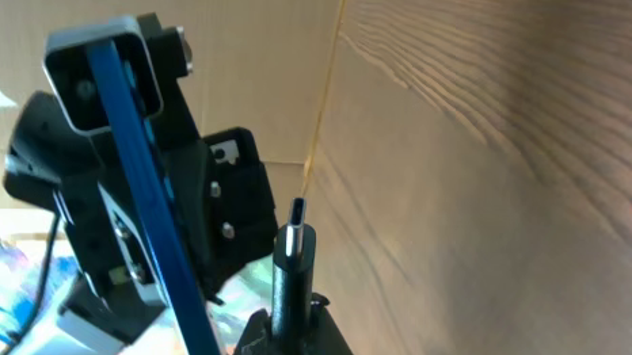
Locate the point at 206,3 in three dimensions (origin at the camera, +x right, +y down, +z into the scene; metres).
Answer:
(-0.176, -0.279, 0.692)

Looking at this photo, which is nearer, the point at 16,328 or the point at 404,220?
the point at 404,220

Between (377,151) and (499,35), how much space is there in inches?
9.40

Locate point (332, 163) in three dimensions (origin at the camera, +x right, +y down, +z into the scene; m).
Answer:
(0.027, -0.024, 0.756)

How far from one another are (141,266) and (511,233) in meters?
0.289

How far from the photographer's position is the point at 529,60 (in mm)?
344

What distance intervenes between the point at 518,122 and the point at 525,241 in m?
0.091

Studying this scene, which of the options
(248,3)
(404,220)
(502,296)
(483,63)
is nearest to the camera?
(502,296)

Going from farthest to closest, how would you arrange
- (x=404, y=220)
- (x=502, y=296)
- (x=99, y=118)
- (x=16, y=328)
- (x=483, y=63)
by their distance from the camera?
1. (x=16, y=328)
2. (x=404, y=220)
3. (x=483, y=63)
4. (x=502, y=296)
5. (x=99, y=118)

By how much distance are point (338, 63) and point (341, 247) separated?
1.002 feet

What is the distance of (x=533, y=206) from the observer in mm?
334

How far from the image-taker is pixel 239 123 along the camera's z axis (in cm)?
80.5

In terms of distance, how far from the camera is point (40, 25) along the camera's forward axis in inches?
25.34

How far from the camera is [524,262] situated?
341mm

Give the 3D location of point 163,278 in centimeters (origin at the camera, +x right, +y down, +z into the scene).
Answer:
(-4.9, 3.2, 13.7)

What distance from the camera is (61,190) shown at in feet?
0.618

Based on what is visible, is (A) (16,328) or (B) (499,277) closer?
(B) (499,277)

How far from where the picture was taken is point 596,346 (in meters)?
0.283

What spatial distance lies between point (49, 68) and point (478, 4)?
1.184 feet

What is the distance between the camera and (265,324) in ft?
0.282

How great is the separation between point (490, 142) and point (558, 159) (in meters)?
0.071

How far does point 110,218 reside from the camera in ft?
0.638
